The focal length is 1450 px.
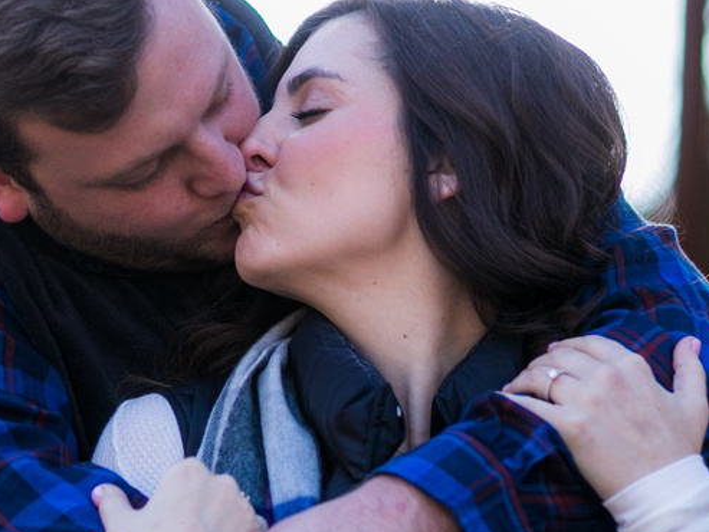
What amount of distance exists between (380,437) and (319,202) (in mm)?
383

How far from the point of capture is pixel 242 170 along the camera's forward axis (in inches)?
89.9

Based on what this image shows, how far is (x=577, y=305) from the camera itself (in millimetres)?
2161

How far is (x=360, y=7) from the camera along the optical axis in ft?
7.74

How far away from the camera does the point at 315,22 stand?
2420 millimetres

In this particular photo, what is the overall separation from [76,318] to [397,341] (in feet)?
1.65

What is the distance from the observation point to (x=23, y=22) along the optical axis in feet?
7.14

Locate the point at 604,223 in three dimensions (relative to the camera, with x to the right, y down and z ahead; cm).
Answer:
(39, -7, 229)

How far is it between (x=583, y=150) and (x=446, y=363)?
388 millimetres

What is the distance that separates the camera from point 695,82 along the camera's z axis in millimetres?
5248

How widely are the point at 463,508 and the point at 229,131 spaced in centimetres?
84

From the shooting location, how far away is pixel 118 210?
232 cm

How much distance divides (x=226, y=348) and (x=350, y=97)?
427 mm

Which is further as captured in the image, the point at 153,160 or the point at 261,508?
the point at 153,160

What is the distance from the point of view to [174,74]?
2305 mm

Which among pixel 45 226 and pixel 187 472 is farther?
pixel 45 226

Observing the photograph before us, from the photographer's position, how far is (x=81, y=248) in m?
2.31

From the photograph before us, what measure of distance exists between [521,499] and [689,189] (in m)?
4.01

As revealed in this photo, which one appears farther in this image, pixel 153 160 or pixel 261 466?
pixel 153 160

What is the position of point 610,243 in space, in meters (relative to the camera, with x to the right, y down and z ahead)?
(0.39, -0.03, 2.23)

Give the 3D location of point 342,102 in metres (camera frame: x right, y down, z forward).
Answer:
(-0.02, -0.24, 2.21)
